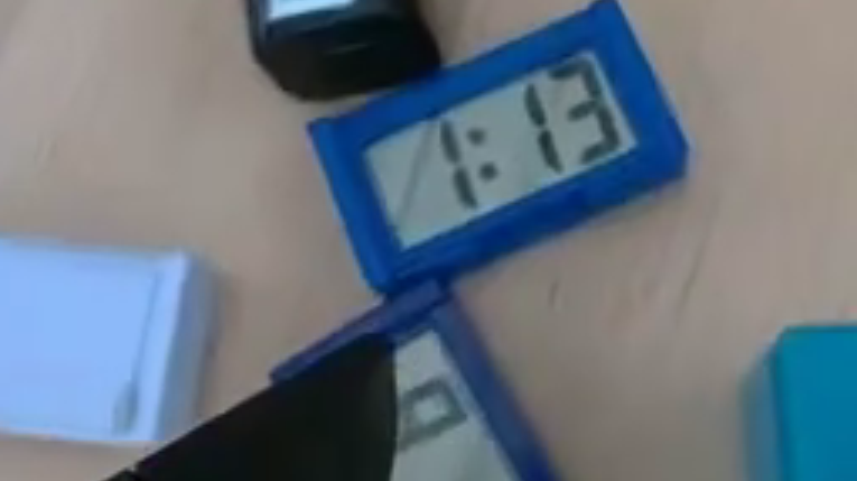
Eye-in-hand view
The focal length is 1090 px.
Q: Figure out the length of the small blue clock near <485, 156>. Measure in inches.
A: It comes to about 2.4 in.
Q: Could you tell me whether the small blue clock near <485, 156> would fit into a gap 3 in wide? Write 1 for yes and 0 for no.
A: 1
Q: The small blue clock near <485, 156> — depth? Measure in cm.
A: Roughly 19.8 cm from the viewpoint.
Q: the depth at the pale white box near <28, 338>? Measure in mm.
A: Its depth is about 193 mm.
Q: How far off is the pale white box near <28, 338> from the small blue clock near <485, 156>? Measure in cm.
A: About 8.8 cm apart.
